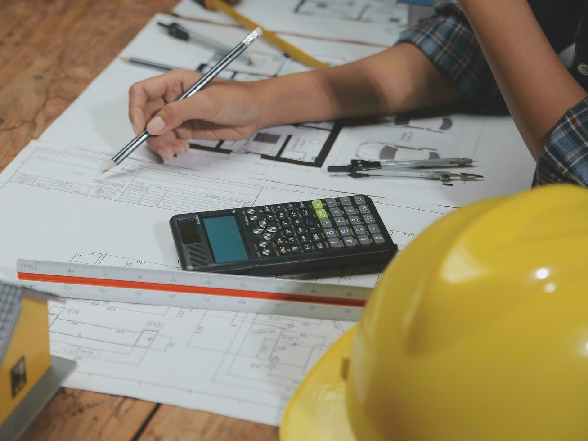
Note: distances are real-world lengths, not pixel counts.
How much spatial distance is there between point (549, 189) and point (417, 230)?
0.25m

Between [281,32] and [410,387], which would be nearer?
[410,387]

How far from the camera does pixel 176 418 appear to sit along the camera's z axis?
18.2 inches

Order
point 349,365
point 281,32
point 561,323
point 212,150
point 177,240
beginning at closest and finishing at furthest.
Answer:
point 561,323 < point 349,365 < point 177,240 < point 212,150 < point 281,32

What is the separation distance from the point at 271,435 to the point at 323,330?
4.3 inches

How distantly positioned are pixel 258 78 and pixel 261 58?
7cm

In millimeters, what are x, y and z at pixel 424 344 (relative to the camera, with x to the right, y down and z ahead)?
(77, 73, 370)

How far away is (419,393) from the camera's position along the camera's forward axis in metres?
0.38

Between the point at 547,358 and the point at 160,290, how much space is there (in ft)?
1.07

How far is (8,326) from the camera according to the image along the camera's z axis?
0.40 meters

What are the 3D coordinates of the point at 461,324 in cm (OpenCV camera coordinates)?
(10, 6, 36)

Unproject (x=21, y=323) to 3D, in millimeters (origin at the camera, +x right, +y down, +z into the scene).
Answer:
(-183, 69, 416)

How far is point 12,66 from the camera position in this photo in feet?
2.96

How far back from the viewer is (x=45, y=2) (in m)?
1.06

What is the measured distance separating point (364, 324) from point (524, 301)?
0.11 meters

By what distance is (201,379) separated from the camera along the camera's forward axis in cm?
49

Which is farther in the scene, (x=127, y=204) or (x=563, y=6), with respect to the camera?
(x=563, y=6)

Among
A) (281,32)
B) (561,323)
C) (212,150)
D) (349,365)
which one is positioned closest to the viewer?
(561,323)

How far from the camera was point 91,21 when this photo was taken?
3.37 ft

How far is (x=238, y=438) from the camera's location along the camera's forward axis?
17.8 inches

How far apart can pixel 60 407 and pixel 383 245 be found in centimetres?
31

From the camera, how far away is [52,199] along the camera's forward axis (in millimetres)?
665

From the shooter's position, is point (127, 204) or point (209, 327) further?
point (127, 204)
